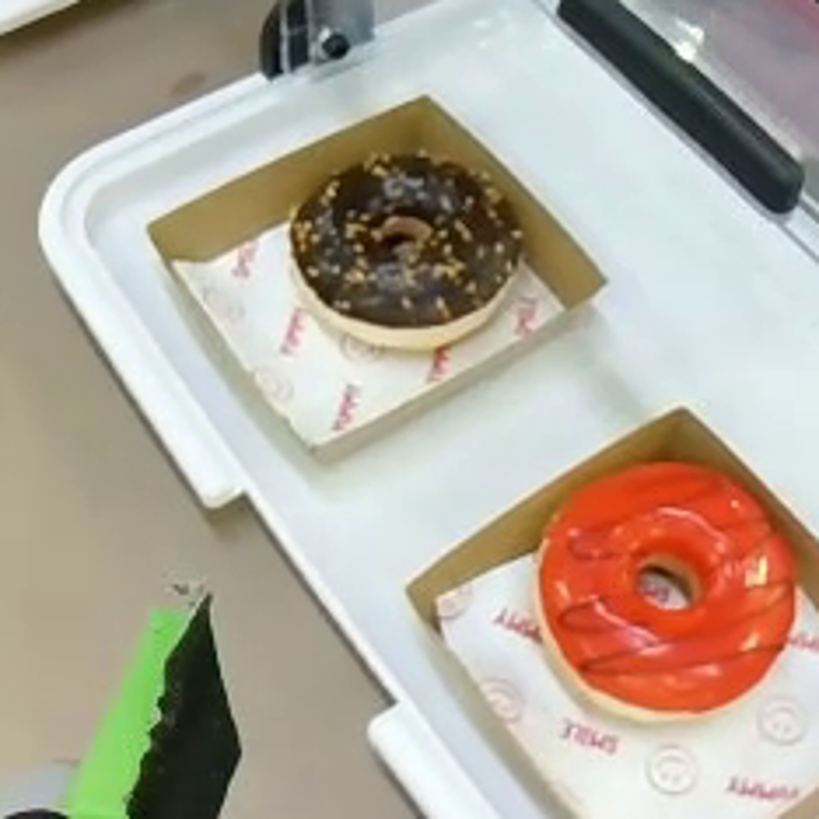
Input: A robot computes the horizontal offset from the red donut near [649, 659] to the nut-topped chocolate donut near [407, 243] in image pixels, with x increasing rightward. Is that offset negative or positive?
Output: negative
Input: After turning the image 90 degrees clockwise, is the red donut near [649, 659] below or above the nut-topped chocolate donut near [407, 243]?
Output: below
